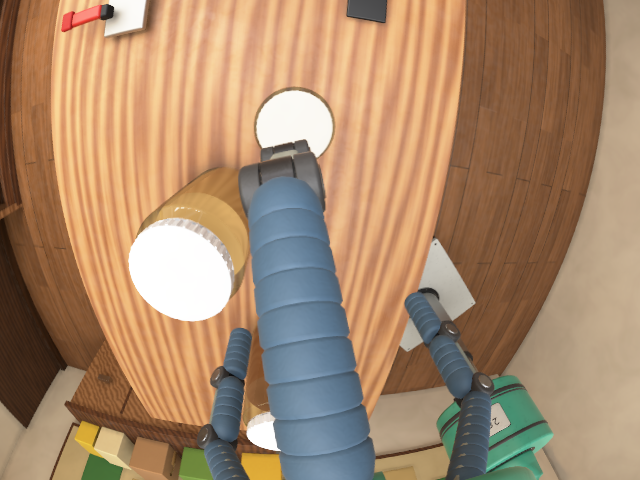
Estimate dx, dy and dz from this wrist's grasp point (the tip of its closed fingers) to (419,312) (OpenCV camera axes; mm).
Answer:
(65, 23, -6)

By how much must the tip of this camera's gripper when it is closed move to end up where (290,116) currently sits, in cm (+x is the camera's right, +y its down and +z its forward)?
(-3.4, -17.2, 14.6)

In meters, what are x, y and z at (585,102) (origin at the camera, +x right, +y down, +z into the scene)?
(1.879, -0.973, 1.212)

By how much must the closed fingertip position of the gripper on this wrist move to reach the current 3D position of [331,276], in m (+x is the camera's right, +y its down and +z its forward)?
(0.004, -0.017, -0.126)

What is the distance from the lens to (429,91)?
0.50 meters

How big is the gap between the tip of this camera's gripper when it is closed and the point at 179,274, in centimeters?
21.5

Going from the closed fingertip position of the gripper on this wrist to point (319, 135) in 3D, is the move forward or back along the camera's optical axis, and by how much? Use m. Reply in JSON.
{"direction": "forward", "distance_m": 0.159}

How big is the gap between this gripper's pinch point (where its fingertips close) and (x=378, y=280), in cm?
53.2

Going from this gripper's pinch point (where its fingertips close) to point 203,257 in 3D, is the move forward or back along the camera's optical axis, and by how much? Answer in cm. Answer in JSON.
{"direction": "forward", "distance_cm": 12.9}

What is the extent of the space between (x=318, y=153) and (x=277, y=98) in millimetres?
86

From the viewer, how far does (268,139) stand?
330 millimetres

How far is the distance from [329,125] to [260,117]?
0.09m

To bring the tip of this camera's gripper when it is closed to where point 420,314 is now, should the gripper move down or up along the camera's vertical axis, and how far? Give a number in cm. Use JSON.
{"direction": "down", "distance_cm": 2.4}

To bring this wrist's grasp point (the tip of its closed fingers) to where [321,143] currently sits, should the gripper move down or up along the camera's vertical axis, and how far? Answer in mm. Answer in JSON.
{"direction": "up", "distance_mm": 142}

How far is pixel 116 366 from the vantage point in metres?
1.48

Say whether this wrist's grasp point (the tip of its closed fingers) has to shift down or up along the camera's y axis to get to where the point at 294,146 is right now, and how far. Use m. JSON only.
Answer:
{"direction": "up", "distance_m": 0.057}

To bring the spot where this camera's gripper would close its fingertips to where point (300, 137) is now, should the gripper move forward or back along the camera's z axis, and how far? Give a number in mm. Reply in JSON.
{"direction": "forward", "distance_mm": 158}

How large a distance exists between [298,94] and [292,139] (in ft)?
0.19

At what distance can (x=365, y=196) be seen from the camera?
0.58m

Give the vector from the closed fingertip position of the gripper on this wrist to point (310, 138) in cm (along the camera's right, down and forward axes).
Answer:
(-1.0, -14.8, 16.0)
